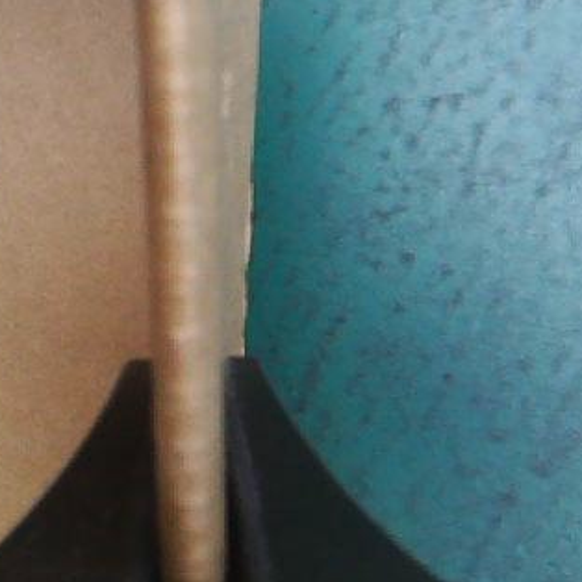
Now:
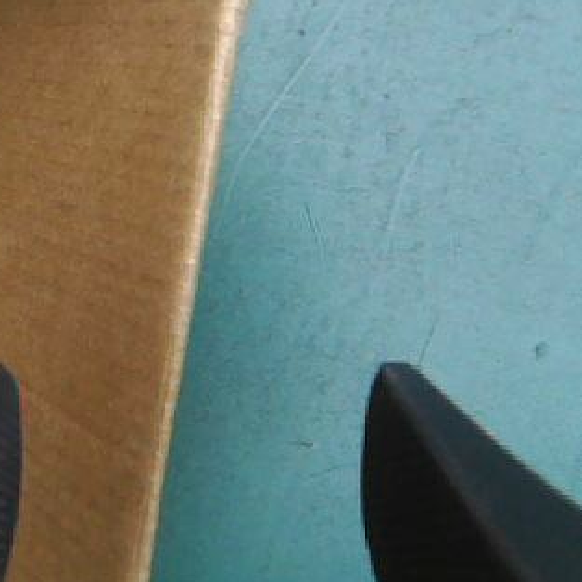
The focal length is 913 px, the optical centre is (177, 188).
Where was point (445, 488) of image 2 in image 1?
on the gripper
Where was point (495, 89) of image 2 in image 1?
out of view
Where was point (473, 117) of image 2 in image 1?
out of view
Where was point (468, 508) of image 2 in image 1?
on the gripper
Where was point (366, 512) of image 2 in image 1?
on the gripper
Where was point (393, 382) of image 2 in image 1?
on the gripper
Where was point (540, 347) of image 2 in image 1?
out of view
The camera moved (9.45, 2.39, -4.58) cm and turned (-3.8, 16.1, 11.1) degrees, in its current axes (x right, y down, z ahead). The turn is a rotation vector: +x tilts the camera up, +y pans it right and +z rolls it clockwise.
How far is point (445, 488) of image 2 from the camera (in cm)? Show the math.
Same point in image 1: it moves with the camera, so can't triangulate
Depth by eye ~ 9.0 cm
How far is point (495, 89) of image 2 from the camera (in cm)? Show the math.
Same point in image 1: out of view, so can't triangulate
Depth by eye ~ 27.1 cm
